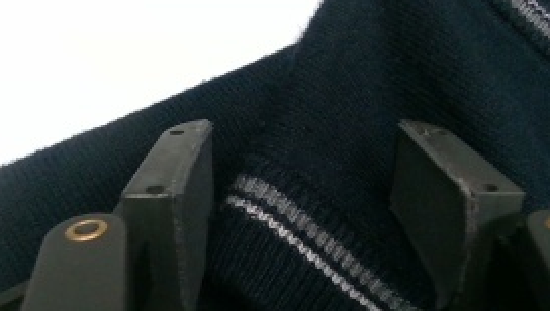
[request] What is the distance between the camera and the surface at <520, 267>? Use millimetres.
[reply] 71 millimetres
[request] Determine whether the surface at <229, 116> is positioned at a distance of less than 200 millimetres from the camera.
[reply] yes
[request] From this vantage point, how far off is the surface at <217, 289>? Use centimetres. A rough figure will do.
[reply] 11 centimetres
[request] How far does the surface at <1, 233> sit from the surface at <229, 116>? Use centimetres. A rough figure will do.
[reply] 7 centimetres
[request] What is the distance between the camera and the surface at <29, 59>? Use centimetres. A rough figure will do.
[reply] 14 centimetres
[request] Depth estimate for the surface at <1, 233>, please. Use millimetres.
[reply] 107 millimetres
